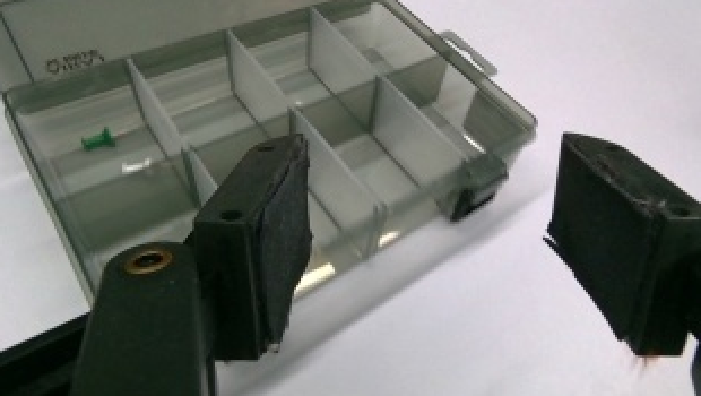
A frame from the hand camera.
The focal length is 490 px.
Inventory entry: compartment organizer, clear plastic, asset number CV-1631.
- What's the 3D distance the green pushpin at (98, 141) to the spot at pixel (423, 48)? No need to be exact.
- 17 centimetres
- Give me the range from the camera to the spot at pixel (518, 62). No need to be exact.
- 32 centimetres
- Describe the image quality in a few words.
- Slightly soft and grainy, low resolution.
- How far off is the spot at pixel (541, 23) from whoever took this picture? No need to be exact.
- 36 centimetres
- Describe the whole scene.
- A clear plastic organizer box with several divided compartments sits open on a white surface. A small green pushpin lies in one compartment. Two black gripper jaws are held apart in the foreground.
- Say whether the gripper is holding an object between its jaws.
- No, there is nothing held between the gripper's jaws.
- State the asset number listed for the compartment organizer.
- The asset number listed for the compartment organizer is CV-1631.
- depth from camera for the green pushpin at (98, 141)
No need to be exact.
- 25 centimetres
